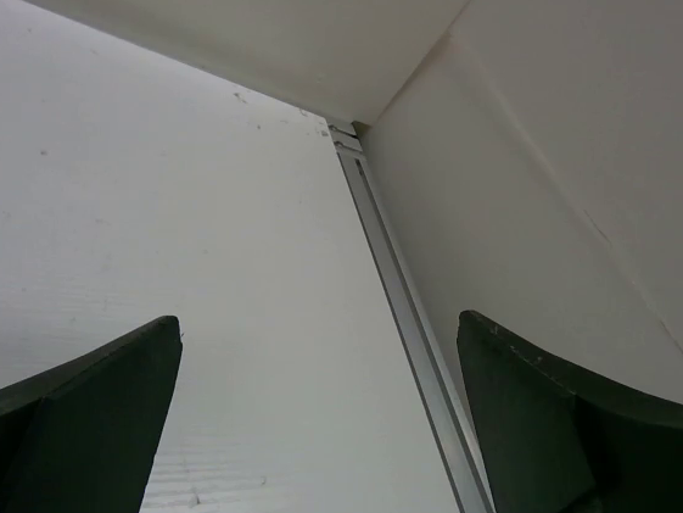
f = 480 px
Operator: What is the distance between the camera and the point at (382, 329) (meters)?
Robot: Roughly 0.385 meters from the viewpoint.
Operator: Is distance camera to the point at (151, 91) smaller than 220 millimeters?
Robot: nope
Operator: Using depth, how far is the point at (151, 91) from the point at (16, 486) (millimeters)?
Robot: About 397 millimeters apart.
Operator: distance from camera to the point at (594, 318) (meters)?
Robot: 0.355 meters from the camera.
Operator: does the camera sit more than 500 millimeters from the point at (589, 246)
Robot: nope
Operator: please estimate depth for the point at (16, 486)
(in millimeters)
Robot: 71 millimeters, roughly.
